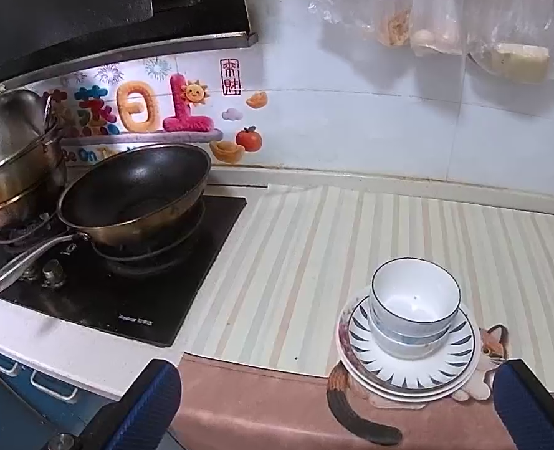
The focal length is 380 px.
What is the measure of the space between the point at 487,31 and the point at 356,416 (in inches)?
25.27

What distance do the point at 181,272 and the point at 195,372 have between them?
22.4 cm

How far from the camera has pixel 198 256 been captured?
724 mm

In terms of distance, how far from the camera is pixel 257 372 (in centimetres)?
51.0

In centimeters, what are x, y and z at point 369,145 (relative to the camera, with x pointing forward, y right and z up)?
(79.5, 19.6, 17.3)

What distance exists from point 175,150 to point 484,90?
2.107 feet

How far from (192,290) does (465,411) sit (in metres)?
0.480

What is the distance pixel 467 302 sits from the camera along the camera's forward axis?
0.570m

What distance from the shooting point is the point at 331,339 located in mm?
547

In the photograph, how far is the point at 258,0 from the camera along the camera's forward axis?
65.8 centimetres

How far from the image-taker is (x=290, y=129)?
0.823m

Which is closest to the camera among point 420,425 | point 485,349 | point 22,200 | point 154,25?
point 420,425

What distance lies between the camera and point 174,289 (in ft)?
2.163

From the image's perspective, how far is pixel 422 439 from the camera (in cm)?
40.3

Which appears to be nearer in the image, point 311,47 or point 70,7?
point 70,7

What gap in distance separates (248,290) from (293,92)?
1.354ft

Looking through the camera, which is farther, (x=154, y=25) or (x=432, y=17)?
(x=154, y=25)

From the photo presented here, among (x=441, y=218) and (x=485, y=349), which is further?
(x=441, y=218)

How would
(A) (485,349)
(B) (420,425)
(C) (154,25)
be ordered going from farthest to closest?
(C) (154,25) > (A) (485,349) > (B) (420,425)

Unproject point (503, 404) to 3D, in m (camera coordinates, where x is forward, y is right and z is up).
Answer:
(0.092, 0.068, -0.055)

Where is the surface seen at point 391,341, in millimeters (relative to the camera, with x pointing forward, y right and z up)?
(441, 138, -143)

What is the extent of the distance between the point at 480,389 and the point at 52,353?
27.36 inches

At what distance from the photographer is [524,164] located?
0.707 meters
